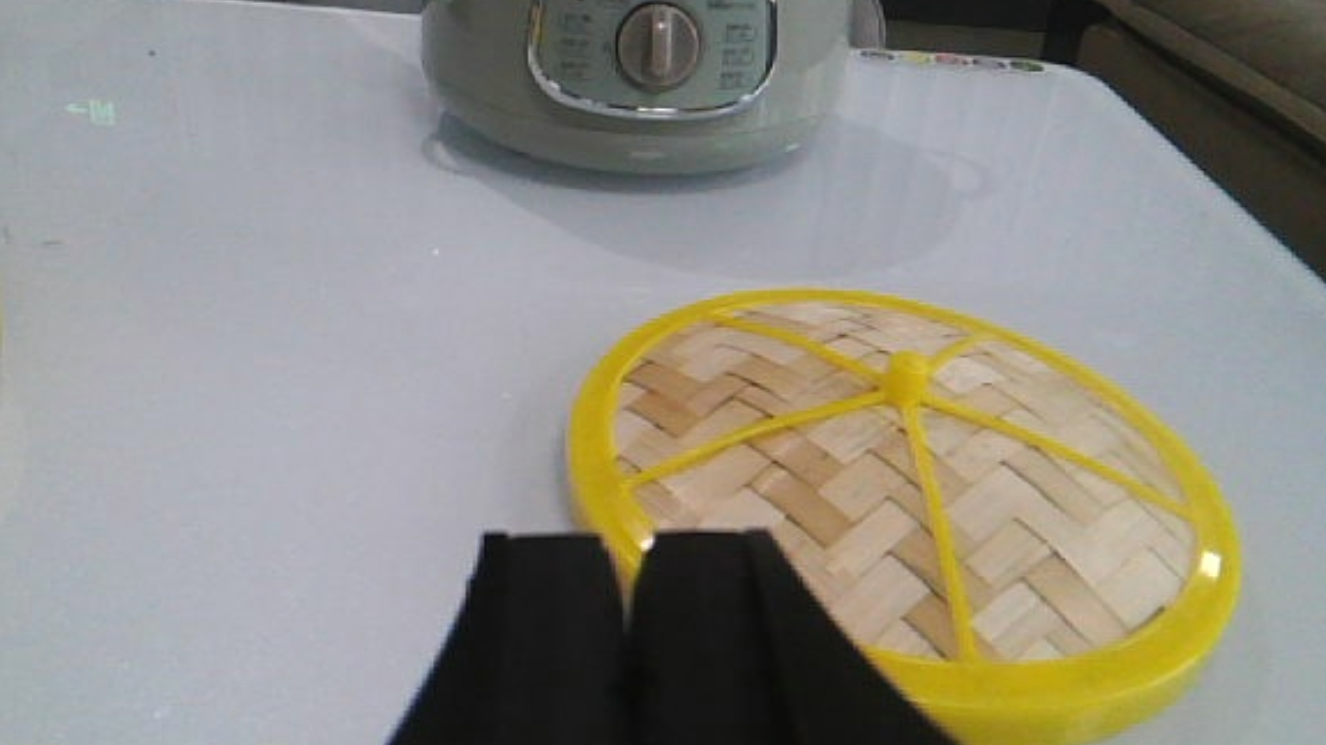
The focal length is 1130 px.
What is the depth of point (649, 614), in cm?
10.3
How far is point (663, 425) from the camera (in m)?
0.383
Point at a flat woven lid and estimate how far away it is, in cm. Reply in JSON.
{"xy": [914, 487], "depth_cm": 34.9}
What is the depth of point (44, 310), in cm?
46.1
